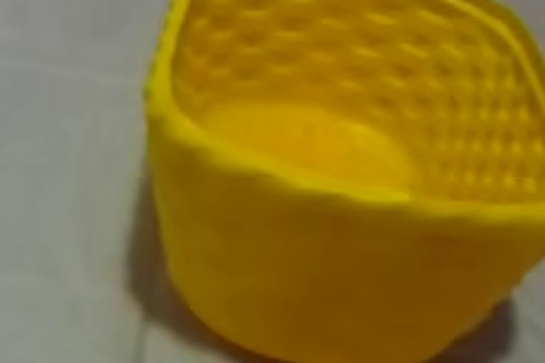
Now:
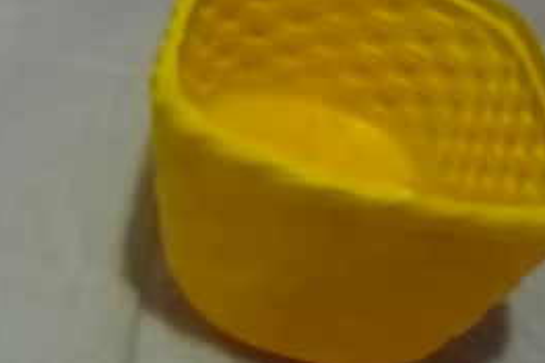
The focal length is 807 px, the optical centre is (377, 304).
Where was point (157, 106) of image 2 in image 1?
[151, 118]
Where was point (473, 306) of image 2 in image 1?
[476, 305]
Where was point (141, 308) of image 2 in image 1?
[146, 319]
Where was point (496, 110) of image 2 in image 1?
[493, 108]
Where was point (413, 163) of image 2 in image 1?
[412, 165]
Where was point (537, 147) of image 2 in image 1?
[535, 144]
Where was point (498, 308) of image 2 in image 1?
[503, 305]
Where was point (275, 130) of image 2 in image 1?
[274, 138]
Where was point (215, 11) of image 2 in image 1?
[208, 21]
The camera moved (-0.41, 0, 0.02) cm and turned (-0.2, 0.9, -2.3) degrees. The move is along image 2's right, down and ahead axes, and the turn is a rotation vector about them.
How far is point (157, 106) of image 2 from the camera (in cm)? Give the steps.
Match in image 1: (151, 118)
Lens distortion: too large to triangulate
Depth by eye ≈ 25.5 cm
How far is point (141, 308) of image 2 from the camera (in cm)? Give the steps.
Match in image 1: (146, 319)
Lens distortion: too large to triangulate
Depth by eye ≈ 32.7 cm
